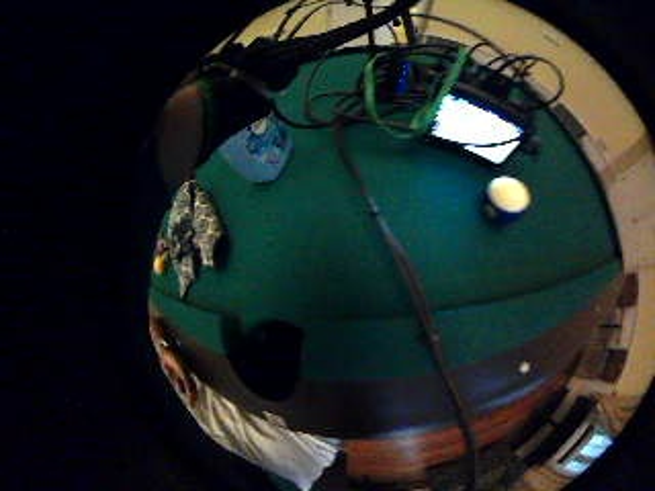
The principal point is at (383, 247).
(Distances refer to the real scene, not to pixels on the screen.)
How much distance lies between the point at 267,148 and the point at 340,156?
105 millimetres

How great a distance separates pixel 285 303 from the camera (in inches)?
6.61

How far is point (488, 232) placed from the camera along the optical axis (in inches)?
7.24

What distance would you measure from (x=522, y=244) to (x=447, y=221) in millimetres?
121

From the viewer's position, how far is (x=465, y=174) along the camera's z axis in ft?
0.669

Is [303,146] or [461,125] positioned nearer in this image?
[461,125]

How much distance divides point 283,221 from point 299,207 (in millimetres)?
29

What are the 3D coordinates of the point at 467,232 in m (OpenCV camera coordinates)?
(0.100, -0.018, 0.184)

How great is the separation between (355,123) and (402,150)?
10.5cm

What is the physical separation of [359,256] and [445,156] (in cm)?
18.7

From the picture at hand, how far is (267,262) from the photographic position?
179 mm

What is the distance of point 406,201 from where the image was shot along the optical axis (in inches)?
7.63

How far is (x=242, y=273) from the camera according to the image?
0.177 metres

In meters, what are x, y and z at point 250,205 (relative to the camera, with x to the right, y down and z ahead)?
(-0.204, -0.064, 0.198)

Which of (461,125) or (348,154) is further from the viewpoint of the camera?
(348,154)

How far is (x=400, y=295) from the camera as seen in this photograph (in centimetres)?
17.1

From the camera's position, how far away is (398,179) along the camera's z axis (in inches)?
7.94

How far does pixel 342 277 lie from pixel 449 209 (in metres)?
0.147

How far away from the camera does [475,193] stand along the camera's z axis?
0.645 feet

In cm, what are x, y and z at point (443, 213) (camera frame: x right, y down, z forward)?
(7.0, -4.0, 19.0)
